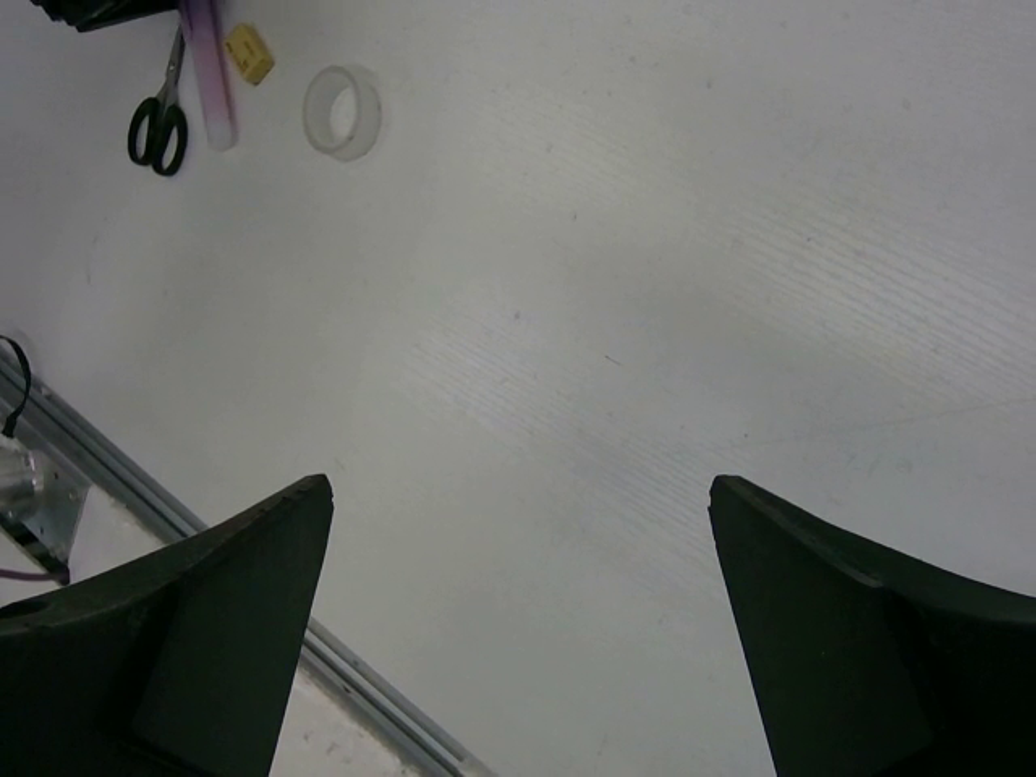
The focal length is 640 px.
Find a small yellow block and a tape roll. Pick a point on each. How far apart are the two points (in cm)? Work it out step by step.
Small yellow block: at (253, 60), depth ≈ 42.3 cm
Tape roll: at (335, 81), depth ≈ 40.2 cm
Difference across the image ≈ 6.7 cm
Depth difference = 42.3 - 40.2 = 2.1 cm
Total distance = sqrt(difference across the image^2 + depth difference^2) = sqrt(6.7^2 + 2.1^2) = 7.0 cm
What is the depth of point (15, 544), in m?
0.610
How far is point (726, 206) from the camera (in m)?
0.320
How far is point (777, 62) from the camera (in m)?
0.304
